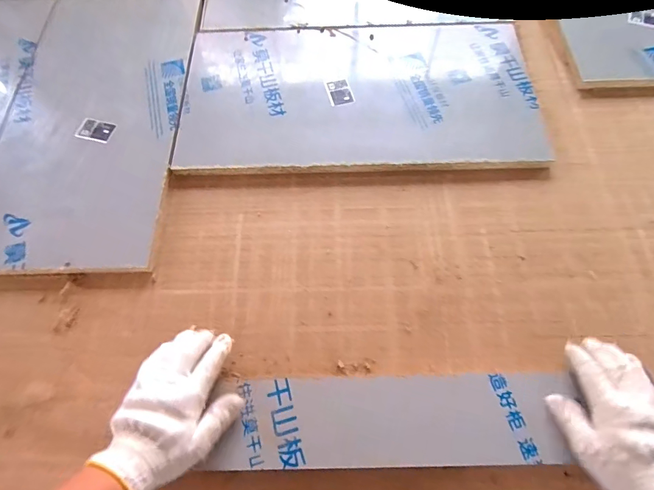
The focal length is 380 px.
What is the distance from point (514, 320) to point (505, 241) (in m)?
0.115

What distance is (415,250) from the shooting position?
21.65 inches

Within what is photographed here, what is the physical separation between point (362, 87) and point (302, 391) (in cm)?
49.7

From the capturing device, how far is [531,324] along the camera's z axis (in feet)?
1.655

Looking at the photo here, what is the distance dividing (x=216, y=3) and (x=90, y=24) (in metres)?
0.249

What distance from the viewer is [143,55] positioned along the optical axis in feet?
2.335

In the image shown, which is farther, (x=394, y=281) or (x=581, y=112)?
(x=581, y=112)

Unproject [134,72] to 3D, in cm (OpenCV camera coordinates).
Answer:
(-34.7, -31.2, 69.1)

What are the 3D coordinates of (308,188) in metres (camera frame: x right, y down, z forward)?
(-0.029, -0.089, 0.598)

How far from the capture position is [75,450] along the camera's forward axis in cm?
45.7

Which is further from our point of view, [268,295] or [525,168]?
[525,168]

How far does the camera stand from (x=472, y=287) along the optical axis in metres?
0.524

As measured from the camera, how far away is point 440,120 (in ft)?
2.031

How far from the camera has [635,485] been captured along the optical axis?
36.1 cm

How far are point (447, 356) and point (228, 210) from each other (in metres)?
0.375

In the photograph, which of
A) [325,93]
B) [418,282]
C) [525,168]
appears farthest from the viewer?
[325,93]

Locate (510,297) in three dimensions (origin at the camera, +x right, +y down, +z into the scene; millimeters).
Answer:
(249, 71, 520)

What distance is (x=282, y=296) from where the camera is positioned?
0.529m

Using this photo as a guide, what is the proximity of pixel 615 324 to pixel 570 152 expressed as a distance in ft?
0.890

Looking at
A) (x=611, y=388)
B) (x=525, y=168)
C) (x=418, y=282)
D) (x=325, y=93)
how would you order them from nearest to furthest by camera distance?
(x=611, y=388)
(x=418, y=282)
(x=525, y=168)
(x=325, y=93)

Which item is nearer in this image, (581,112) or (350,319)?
(350,319)

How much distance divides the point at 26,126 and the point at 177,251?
0.369 m

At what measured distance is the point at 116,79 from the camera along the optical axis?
0.686 metres
